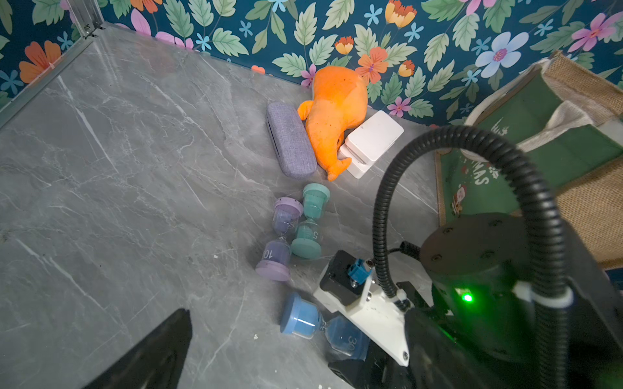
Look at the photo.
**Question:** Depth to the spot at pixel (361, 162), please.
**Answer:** About 40.1 centimeters

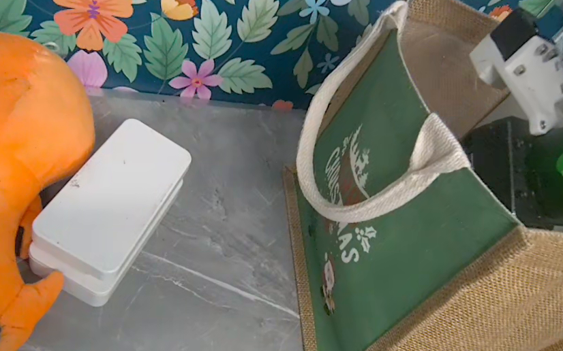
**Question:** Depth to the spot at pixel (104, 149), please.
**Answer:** About 37.7 centimeters

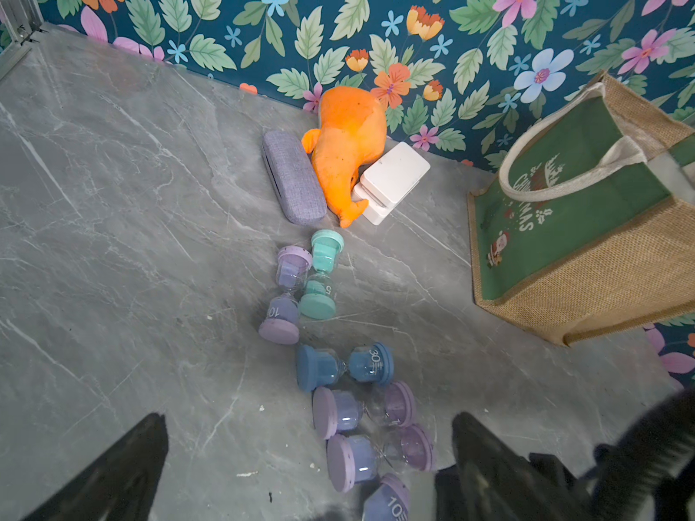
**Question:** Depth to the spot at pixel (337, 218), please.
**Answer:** About 44.6 centimeters

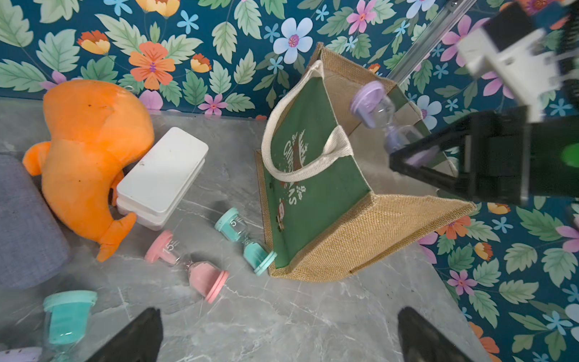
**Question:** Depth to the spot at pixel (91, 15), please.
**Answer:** About 32.2 centimeters

